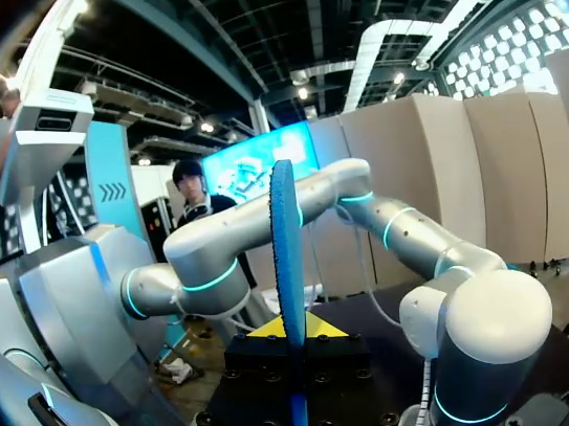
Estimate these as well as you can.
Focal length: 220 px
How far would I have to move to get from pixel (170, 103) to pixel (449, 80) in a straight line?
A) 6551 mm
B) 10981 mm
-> A
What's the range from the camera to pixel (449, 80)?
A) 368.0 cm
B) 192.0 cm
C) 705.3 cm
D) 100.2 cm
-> A
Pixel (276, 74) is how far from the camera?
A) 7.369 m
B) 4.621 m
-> B
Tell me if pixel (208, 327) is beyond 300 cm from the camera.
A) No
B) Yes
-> A
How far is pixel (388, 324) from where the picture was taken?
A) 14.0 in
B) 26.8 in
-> B
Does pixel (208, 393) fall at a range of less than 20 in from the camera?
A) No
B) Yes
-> A
